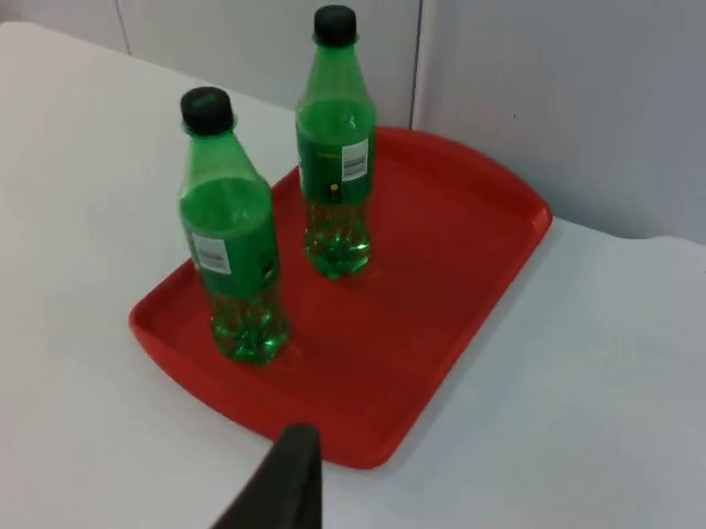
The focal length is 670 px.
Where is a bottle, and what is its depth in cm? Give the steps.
Location: (224, 198)
Endpoints: (186, 231), (273, 220)
Size in the image = sqrt((273 - 186)**2 + (231 - 220)**2) = 88 px
Real size ~ 5.8 cm
Distance from the camera = focal length * real size / size in the image = 670 * 5.8 / 88 = 44.2 cm
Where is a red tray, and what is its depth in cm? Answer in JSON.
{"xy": [378, 336], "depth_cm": 57.1}
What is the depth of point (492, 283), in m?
0.610
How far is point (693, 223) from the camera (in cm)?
63.9
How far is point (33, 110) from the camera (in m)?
0.795
